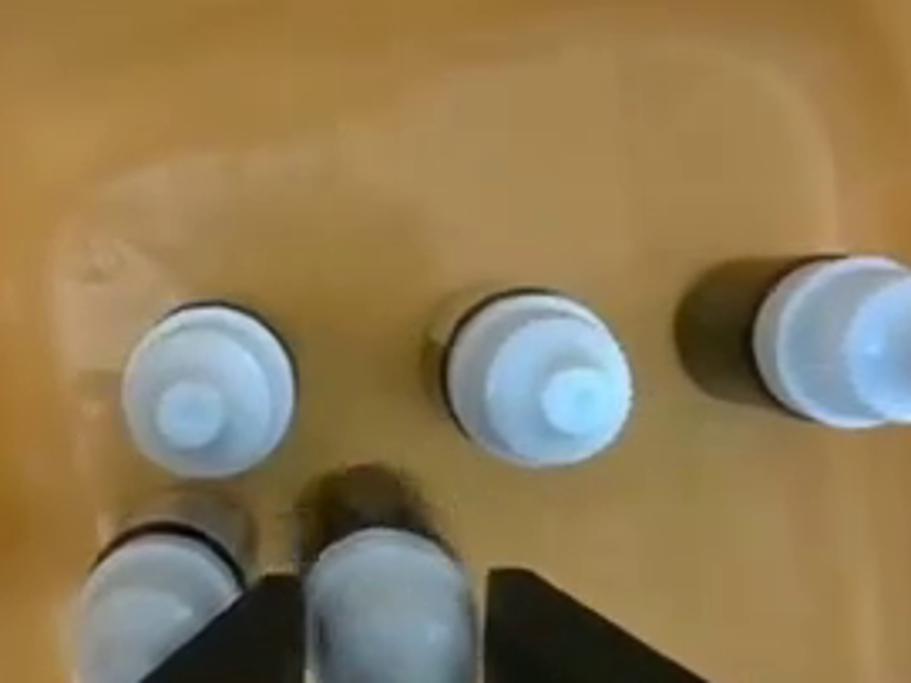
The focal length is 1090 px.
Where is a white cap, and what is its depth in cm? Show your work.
Pixel: (206, 385)
Opposite edges: (122, 391), (294, 391)
Size in pixels = 294 − 122 = 172 px
Physical size ≈ 1.8 cm
Distance from the camera = focal length × physical size / size in pixels = 1090 × 1.8 / 172 = 11.4 cm
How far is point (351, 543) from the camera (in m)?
0.111
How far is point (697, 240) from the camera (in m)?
0.141
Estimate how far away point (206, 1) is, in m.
0.123
